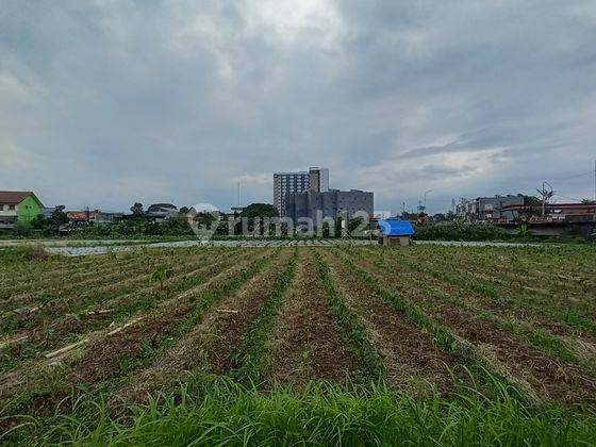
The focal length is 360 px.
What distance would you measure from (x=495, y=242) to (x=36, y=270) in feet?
105

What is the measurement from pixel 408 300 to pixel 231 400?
5.45 m

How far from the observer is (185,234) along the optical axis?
1511 inches

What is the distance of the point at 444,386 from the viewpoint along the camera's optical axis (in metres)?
3.56

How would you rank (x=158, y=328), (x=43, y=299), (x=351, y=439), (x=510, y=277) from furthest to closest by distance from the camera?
(x=510, y=277) → (x=43, y=299) → (x=158, y=328) → (x=351, y=439)

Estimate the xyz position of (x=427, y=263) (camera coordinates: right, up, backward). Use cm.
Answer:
(490, -152, -1383)

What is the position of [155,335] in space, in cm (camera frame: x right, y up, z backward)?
(-197, -156, -494)

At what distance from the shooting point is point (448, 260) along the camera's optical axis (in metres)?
15.1

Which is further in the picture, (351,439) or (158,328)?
(158,328)

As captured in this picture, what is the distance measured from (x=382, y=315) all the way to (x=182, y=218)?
137 ft

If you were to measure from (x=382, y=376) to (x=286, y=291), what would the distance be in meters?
4.80

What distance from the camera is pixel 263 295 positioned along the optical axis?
25.3ft

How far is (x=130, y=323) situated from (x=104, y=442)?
398 cm

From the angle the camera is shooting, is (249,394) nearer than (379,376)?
Yes

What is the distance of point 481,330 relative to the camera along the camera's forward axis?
17.6ft

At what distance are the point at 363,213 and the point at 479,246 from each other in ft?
64.2

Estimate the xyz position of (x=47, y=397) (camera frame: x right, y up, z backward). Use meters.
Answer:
(-2.30, -1.60, -3.25)

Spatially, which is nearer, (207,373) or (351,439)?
(351,439)

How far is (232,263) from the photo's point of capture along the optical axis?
13.9 meters

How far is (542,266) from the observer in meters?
13.0

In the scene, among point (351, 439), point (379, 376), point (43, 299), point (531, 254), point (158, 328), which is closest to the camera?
point (351, 439)

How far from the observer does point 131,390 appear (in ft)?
11.0

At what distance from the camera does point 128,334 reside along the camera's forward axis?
195 inches
